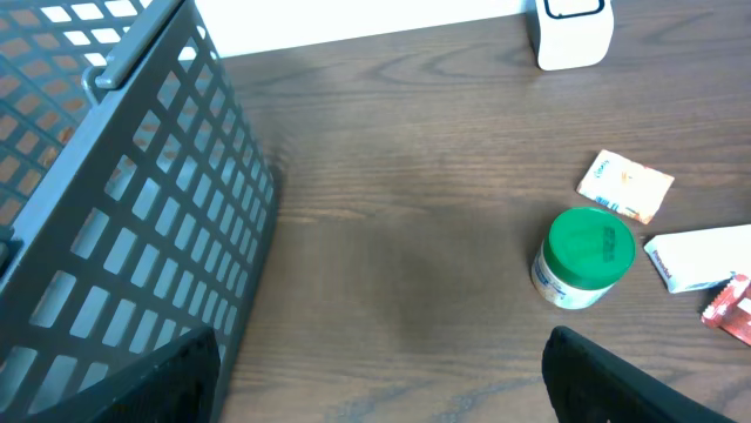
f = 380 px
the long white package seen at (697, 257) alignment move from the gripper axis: 29.3 centimeters to the right, 11.8 centimeters down
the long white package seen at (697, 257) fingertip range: 38.6 centimeters
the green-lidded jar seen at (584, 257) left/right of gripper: Right
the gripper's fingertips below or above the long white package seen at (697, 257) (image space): Below
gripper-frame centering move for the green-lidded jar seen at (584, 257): 16.5 centimeters to the right, 9.5 centimeters down
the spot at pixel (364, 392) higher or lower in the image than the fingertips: Lower
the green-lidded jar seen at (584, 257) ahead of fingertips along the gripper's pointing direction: 18.7 centimeters
